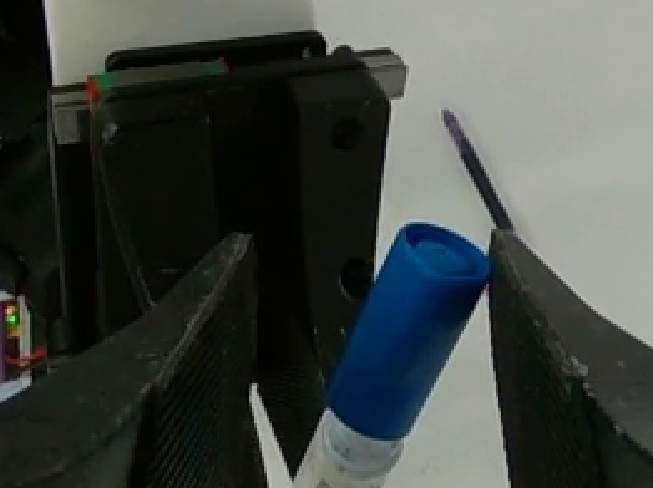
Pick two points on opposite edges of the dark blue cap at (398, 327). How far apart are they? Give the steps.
Real span ≈ 1.4 cm
Endpoints: (361, 309), (450, 354)
Apparent span = √((450 − 361)² + (354 − 309)²) = 100 px
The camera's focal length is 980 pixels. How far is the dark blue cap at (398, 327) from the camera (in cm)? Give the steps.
Distance = focal length × real span / apparent span = 980 × 1.4 / 100 = 13.7 cm
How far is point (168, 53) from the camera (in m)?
0.207
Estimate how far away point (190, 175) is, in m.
0.195
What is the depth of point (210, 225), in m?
0.199
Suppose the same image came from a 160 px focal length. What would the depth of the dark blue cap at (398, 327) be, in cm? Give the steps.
Distance = focal length × real span / apparent span = 160 × 1.4 / 100 = 2.2 cm
